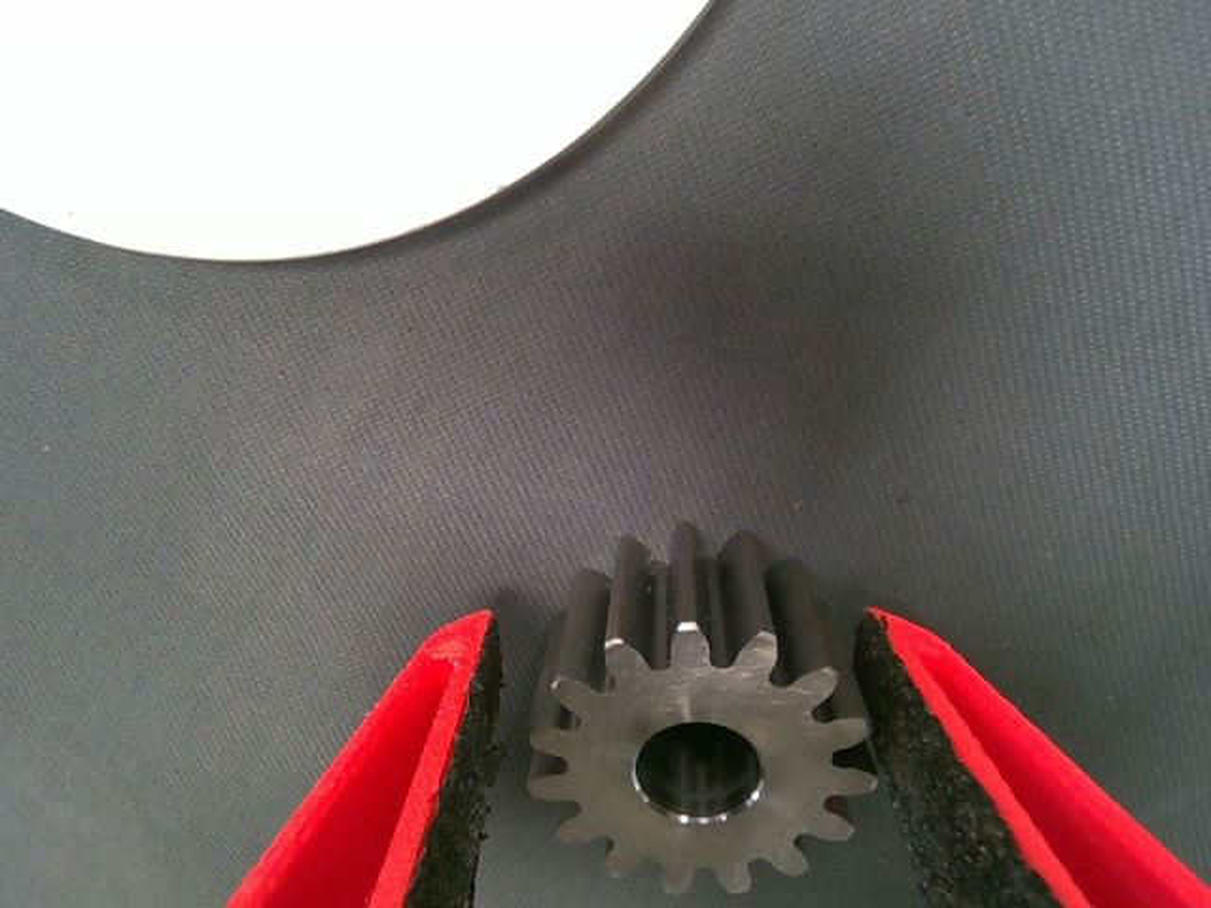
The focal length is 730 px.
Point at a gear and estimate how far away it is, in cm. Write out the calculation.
Position in the image: (687, 681)
Edge pixels: (534, 708), (858, 708)
Apparent size = 858 - 534 = 324 px
True size ≈ 3.7 cm
Depth = focal length × true size / apparent size = 730 × 3.7 / 324 = 8.3 cm
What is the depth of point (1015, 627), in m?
0.100
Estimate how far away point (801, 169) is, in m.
0.082
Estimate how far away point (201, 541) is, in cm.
10.5
